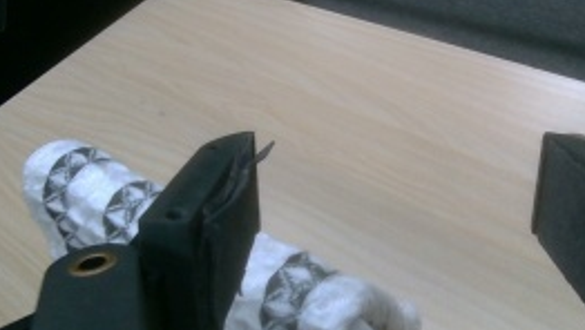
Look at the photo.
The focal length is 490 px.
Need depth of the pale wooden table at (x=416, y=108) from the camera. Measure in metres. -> Looks like 0.423m.
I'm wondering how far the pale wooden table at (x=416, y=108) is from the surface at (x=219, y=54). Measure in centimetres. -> Roughly 23.1cm.
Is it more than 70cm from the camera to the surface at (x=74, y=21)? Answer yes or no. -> Yes.
